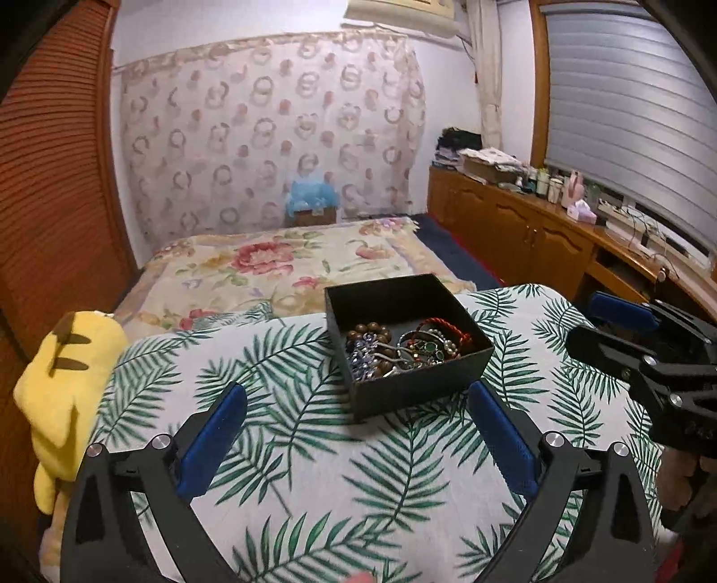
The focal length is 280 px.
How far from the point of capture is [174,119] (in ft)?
4.162

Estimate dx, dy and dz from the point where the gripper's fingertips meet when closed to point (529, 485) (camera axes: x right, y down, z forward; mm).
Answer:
(48, 16, -77)

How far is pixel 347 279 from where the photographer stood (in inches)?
37.96

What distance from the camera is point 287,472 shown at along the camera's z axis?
18.3 centimetres

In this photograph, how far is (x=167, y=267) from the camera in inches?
37.92

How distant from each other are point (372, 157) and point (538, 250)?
4.475 feet

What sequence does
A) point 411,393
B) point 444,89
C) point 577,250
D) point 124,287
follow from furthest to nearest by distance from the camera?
1. point 444,89
2. point 577,250
3. point 124,287
4. point 411,393

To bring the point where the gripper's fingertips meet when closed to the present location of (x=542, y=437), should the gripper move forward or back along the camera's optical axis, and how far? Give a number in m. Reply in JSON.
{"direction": "back", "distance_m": 0.066}

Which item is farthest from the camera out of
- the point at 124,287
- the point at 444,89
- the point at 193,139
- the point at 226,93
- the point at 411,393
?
the point at 444,89

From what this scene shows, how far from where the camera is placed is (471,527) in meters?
0.142

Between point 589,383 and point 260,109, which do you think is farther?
point 260,109

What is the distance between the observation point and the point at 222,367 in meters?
0.267

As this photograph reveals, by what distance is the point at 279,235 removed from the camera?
1272mm

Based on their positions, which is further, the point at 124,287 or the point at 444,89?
the point at 444,89

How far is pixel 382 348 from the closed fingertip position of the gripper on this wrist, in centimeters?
12.5

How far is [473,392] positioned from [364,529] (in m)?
0.136

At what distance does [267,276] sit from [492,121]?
1.963 meters

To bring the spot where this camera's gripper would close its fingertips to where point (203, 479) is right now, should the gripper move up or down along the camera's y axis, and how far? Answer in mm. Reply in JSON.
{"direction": "down", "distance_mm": 20}

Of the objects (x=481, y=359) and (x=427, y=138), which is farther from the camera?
(x=427, y=138)

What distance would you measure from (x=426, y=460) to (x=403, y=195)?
2194 mm

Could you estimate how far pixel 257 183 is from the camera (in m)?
1.777

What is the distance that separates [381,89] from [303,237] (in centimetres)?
140.1

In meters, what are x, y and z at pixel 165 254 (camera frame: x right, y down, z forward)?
(-0.908, -0.237, 1.050)

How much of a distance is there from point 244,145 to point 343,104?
768 millimetres

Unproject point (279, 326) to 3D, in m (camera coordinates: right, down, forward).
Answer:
(-0.093, 0.025, 0.316)

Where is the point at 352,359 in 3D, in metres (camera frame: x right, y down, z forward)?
(-0.005, 0.046, 0.235)

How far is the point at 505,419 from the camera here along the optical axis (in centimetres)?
8.0
